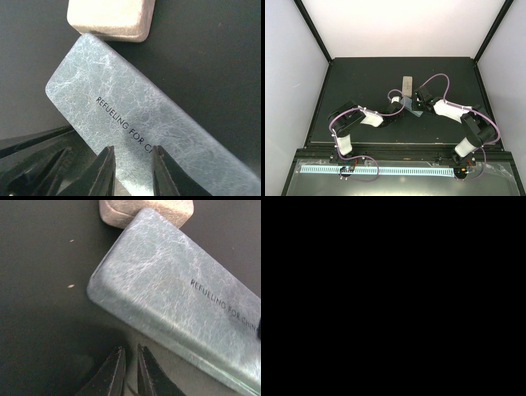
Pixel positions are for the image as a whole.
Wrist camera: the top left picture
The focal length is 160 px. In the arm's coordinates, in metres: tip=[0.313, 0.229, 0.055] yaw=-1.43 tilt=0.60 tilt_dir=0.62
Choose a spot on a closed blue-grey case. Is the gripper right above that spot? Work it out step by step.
Closed blue-grey case: pixel (122, 98)
Going straight down, the gripper lands at: (138, 149)
Error right in the image ≈ -0.010 m
Error up in the image ≈ 0.034 m
Image right, in the arm's axes = (cos(yaw), sin(yaw)) = (cos(-1.43), sin(-1.43)) = (0.140, -0.990)
Image up, in the arm's axes = (-sin(yaw), cos(yaw)) = (0.990, 0.140)
Move = error right × image right + error up × image up = -0.010 × (0.140, -0.990) + 0.034 × (0.990, 0.140) = (0.032, 0.015) m
New position = tip + move = (0.313, 0.229) + (0.032, 0.015) = (0.345, 0.244) m
Length of the move = √(0.032² + 0.015²) = 0.035 m
Lined up (within 0.02 m)? 0.035 ≥ 0.02, so no
